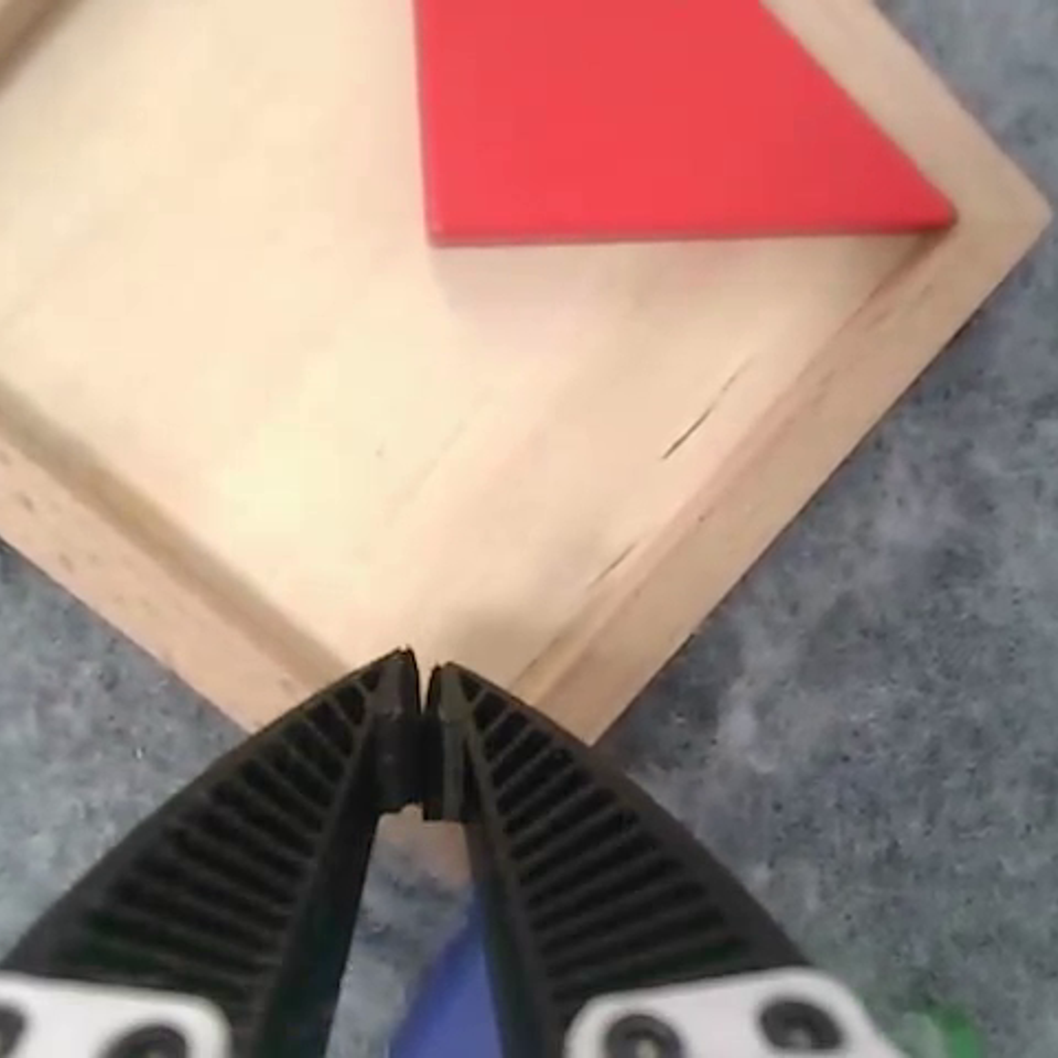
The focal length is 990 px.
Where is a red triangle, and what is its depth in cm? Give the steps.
Position in the image: (653, 120)
Edges: (422, 124), (863, 112)
Apparent size = sqrt((863 - 422)**2 + (124 - 112)**2) = 441 px
True size ~ 5.6 cm
Depth = focal length * true size / apparent size = 990 * 5.6 / 441 = 12.6 cm
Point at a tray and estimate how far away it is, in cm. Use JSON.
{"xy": [38, 508], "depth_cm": 12.2}
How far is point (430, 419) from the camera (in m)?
0.13
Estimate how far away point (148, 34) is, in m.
0.12
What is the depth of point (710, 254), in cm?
13.6
